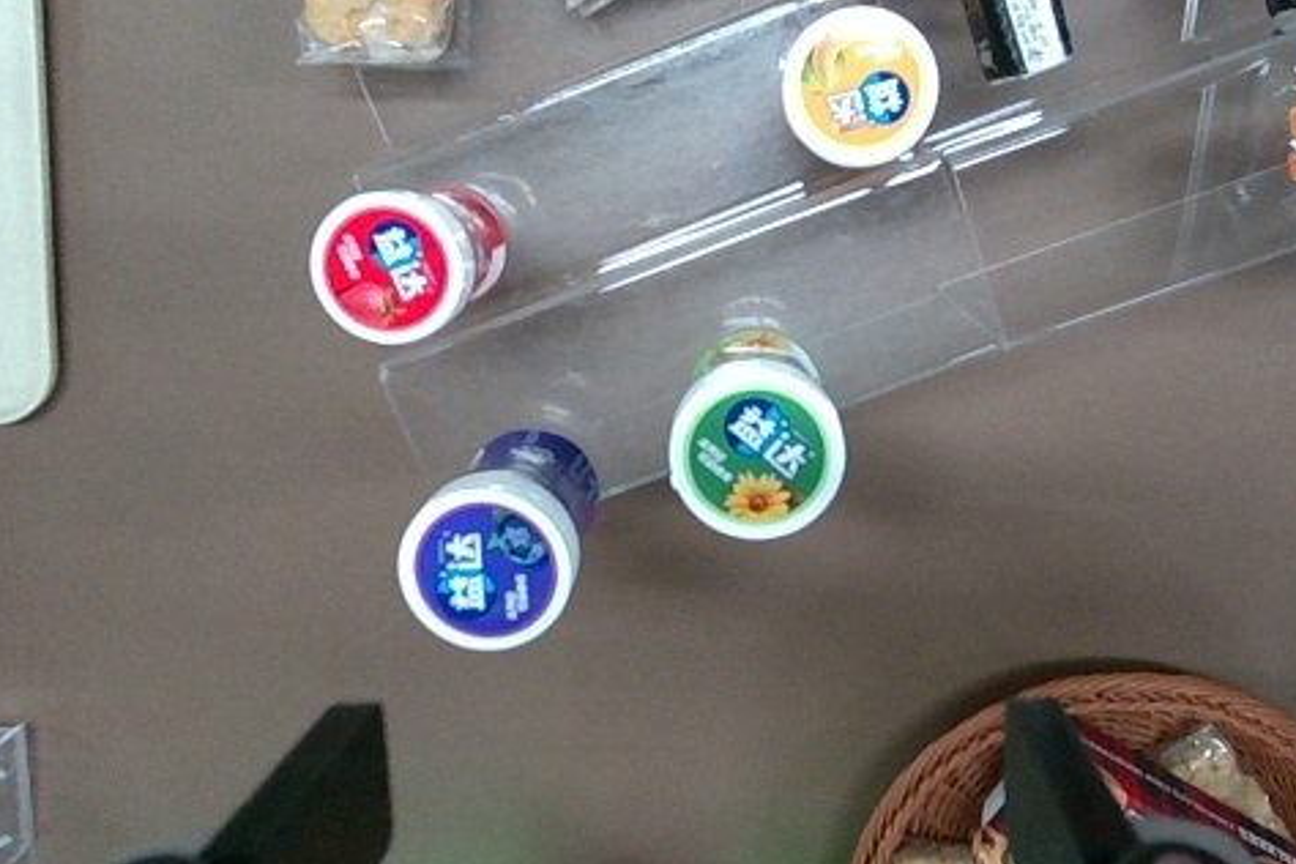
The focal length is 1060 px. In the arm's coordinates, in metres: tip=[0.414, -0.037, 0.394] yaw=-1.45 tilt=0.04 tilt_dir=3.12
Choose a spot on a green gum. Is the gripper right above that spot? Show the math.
Green gum: at (761, 452)
Spot straight below the gripper: (746, 431)
Gap right in the picture ≈ 0.004 m
Gap up in the picture ≈ -0.007 m
Picture right, in the arm's axes = (cos(yaw), sin(yaw)) = (cos(-1.45), sin(-1.45)) = (0.121, -0.993)
Picture up, in the arm's axes = (-sin(yaw), cos(yaw)) = (0.993, 0.121)
Move = gap right * picture right + gap up * picture up = 0.004 * (0.121, -0.993) + (-0.007) * (0.993, 0.121) = (-0.006, -0.005) m
New position = tip + move = (0.414, -0.037) + (-0.006, -0.005) = (0.408, -0.042) m
Length of the move = sqrt((-0.006)^2 + (-0.005)^2) = 0.008 m
Lined up (within 0.02 m)? 0.008 < 0.02, so yes
